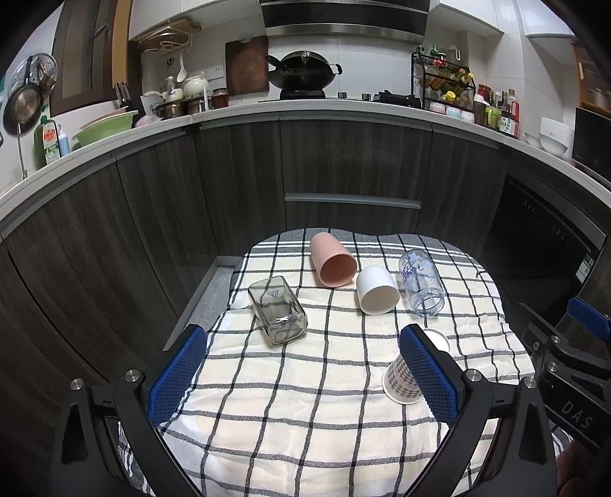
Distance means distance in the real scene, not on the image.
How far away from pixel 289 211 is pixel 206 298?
57.6 cm

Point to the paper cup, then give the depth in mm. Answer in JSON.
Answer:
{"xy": [401, 379], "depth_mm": 243}

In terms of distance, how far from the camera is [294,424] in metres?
0.24

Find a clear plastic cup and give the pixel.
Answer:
(420, 283)

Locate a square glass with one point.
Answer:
(277, 310)

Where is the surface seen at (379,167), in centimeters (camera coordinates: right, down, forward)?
(29.8, -36.2, 83.8)

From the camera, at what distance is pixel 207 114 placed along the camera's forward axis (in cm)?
74.5

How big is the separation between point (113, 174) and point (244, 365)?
1.965 feet

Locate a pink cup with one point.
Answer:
(332, 260)

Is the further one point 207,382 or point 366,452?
point 207,382

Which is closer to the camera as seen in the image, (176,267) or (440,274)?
(440,274)

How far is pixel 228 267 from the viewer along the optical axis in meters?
1.25

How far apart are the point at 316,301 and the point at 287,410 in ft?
0.66

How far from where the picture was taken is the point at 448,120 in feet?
2.13

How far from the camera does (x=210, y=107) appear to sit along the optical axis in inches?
42.11

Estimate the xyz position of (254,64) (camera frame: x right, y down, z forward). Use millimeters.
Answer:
(-289, -1152, 1010)

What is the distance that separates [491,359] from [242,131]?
101.9 cm

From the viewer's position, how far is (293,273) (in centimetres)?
47.5

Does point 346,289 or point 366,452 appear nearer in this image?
point 366,452

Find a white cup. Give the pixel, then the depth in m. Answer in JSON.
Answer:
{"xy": [376, 291], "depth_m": 0.351}

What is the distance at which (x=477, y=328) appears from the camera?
33.0 centimetres

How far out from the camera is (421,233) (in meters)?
0.98
